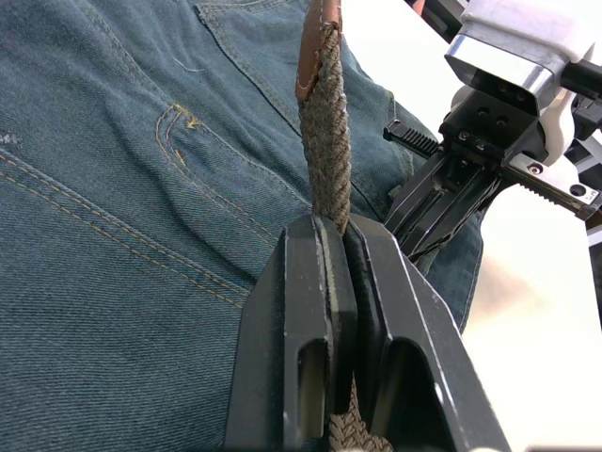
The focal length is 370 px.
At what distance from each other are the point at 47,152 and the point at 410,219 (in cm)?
18.0

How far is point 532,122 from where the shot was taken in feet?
0.541

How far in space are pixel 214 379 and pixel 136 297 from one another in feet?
0.153

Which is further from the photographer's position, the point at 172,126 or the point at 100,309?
the point at 172,126

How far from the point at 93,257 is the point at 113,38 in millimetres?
138

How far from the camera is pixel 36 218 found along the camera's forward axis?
5.74 inches

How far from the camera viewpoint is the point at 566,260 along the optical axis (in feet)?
1.311

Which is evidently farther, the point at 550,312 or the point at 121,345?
the point at 550,312

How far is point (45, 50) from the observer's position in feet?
0.605

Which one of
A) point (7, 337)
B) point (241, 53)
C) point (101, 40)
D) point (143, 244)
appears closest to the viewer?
point (7, 337)

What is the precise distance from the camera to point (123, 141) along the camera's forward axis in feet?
0.604

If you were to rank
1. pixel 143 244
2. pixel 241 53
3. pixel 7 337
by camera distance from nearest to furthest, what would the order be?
pixel 7 337 → pixel 143 244 → pixel 241 53

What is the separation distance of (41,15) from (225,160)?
4.64 inches

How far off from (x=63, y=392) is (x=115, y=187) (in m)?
0.087

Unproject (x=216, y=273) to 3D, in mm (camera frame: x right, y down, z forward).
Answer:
(-40, 23, 174)

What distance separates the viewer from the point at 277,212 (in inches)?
8.15

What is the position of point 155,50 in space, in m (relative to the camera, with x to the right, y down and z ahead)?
(-0.091, -0.109, 0.231)

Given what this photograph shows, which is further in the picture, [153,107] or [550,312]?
[550,312]

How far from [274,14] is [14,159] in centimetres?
26.4

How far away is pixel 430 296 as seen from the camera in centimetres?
6.3

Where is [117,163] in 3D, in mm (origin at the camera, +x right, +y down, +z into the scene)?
(-88, -29, 177)

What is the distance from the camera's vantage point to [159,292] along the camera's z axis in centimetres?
15.6

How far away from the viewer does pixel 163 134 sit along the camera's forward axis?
0.196 meters
